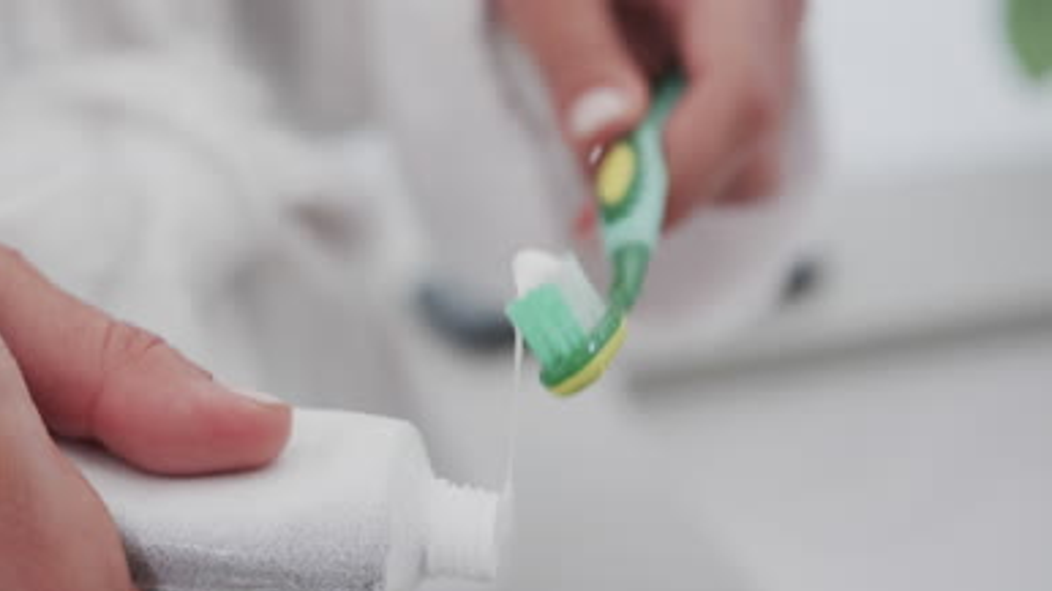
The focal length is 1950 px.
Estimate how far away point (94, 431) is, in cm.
45.7
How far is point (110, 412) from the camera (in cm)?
44.9
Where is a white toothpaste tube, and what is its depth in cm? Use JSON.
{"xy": [306, 521], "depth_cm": 42.6}
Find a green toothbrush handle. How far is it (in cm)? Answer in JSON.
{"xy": [636, 197], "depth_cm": 53.0}
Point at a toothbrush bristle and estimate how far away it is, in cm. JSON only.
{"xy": [560, 314], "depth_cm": 44.0}
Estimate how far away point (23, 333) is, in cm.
45.6
